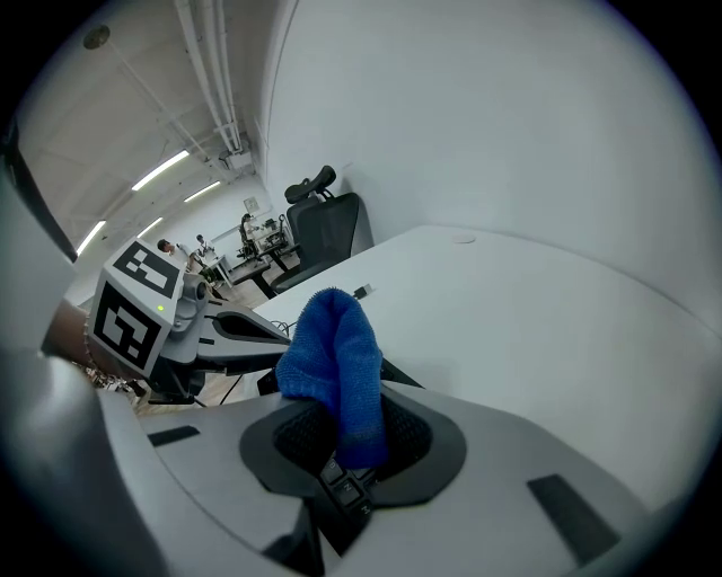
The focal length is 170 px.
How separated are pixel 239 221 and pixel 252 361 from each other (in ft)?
16.710

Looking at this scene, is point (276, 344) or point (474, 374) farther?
point (276, 344)

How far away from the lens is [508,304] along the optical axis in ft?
0.581

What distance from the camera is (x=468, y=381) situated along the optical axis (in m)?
0.128

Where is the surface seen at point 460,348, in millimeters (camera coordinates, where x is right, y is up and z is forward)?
(106, -57, 158)

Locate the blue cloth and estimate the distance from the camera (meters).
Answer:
[329, 361], 0.091 meters

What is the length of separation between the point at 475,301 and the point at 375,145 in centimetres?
67.0

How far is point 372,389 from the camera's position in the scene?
8.3 cm

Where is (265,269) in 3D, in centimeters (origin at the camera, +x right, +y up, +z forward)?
(-56.1, 14.5, 95.6)

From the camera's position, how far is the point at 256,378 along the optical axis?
201mm

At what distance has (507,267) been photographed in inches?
9.17

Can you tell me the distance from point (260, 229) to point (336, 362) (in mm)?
4663

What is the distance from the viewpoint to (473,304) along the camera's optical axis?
19.9cm

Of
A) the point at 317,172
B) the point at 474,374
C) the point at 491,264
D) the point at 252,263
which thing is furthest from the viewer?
the point at 252,263

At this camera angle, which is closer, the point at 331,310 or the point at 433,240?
the point at 331,310

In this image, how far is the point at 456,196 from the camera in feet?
1.309

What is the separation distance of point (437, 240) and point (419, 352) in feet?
1.090

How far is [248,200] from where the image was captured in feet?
12.033
